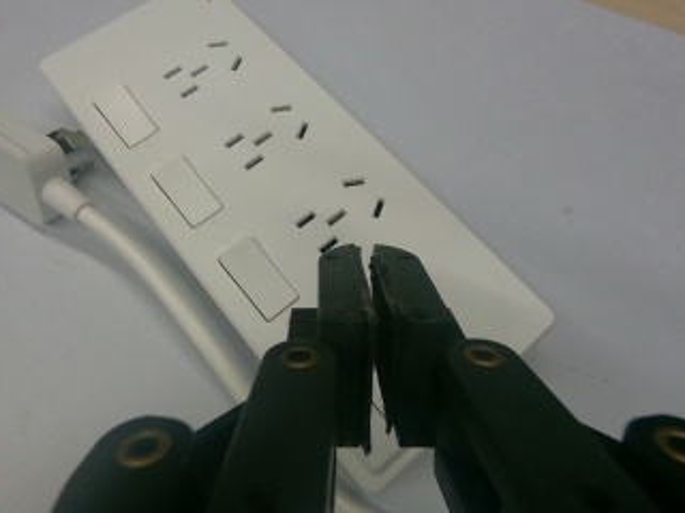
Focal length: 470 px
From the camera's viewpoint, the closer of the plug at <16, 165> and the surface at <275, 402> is the surface at <275, 402>.
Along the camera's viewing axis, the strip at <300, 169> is 7 inches out.
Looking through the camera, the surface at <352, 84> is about 9 inches away.
